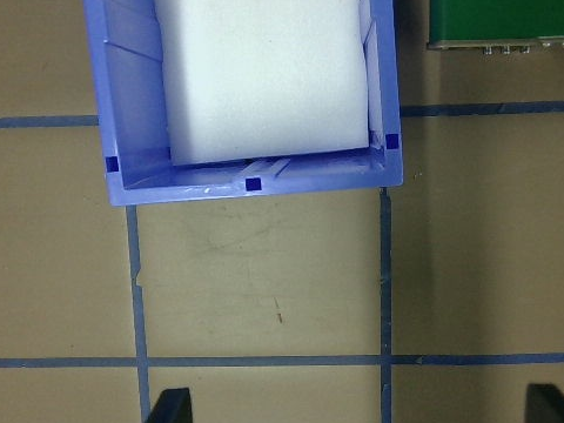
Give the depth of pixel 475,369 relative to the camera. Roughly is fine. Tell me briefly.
From the lens, pixel 475,369 is about 52 centimetres away.
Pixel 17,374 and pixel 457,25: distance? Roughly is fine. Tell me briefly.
The distance separating pixel 17,374 and pixel 457,25 is roughly 54 centimetres.
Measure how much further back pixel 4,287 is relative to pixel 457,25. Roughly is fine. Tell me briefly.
The extra depth of pixel 4,287 over pixel 457,25 is 16 centimetres.
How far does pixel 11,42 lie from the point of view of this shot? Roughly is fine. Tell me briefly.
Pixel 11,42 sits 52 centimetres from the camera.
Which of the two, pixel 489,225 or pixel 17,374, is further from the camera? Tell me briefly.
Comparing pixel 489,225 with pixel 17,374, the object at greater depth is pixel 17,374.
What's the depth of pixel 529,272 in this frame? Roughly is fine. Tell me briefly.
Pixel 529,272 is at a depth of 50 centimetres.
